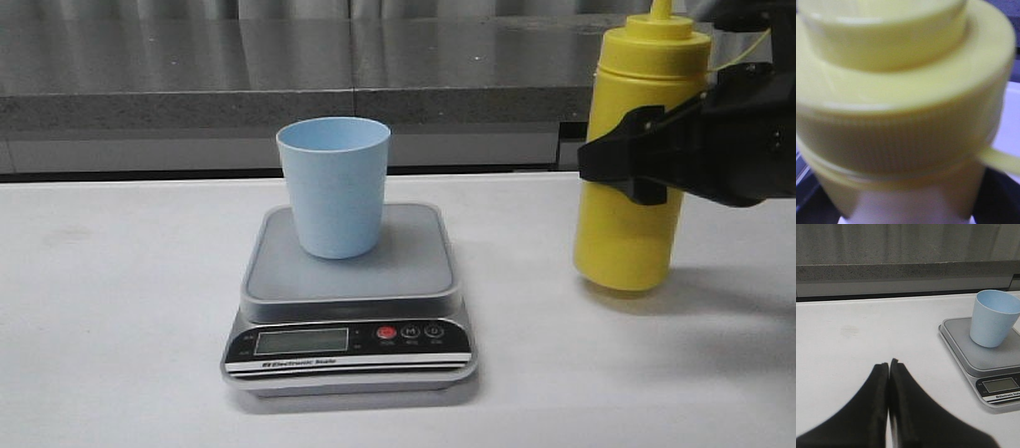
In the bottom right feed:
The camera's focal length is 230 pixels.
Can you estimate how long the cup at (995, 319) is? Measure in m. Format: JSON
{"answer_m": 0.102}
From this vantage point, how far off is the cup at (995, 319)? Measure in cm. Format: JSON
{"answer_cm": 36.7}
